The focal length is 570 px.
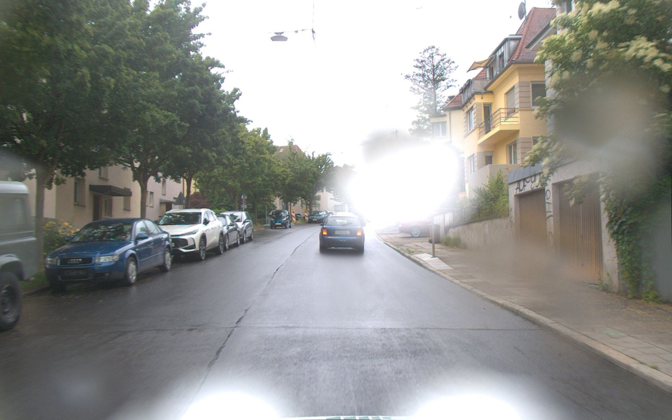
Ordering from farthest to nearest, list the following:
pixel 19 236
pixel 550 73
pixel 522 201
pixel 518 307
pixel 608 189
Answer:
pixel 522 201, pixel 550 73, pixel 608 189, pixel 518 307, pixel 19 236

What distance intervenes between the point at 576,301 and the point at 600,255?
98.4 inches

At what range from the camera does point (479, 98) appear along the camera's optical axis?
36239 millimetres

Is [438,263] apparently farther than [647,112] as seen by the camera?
Yes

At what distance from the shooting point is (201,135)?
940 inches

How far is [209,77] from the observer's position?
22.6 m

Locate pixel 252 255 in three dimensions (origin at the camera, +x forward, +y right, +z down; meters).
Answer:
(20.18, -3.17, 1.67)

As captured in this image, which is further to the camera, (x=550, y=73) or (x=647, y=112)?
(x=550, y=73)

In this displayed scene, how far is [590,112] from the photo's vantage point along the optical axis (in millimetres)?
9493

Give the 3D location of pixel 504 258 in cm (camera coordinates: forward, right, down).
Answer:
(1698, 488, 149)

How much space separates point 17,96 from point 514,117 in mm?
26266

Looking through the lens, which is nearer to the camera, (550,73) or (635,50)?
(635,50)

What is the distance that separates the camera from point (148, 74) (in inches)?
669

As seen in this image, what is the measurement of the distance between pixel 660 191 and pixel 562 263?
4.22m

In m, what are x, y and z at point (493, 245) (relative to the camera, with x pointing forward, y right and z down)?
(18.29, 4.93, 1.19)

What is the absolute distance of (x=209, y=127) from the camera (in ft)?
73.6

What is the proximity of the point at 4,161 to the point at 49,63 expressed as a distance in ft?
19.0

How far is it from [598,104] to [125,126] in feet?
38.4

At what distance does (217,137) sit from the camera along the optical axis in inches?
921

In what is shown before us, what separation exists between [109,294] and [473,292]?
7260 millimetres

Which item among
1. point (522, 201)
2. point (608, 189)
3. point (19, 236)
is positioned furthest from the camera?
point (522, 201)

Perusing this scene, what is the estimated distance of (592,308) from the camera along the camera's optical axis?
8680 millimetres

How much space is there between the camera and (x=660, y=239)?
9309mm
